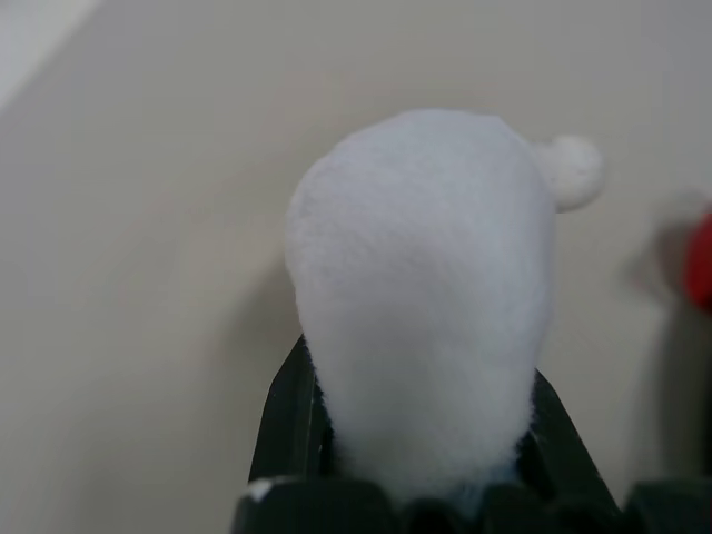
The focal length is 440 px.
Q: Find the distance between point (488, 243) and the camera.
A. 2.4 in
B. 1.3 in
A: A
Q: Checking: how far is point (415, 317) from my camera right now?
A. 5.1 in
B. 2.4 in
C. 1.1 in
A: B
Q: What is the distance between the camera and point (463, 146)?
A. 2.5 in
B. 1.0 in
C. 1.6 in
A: A
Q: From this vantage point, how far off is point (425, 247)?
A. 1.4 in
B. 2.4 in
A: B
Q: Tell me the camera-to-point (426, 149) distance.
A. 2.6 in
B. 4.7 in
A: A
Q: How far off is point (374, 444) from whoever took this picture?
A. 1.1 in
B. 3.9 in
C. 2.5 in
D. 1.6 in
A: C
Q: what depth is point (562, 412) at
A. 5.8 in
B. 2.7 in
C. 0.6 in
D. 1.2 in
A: B
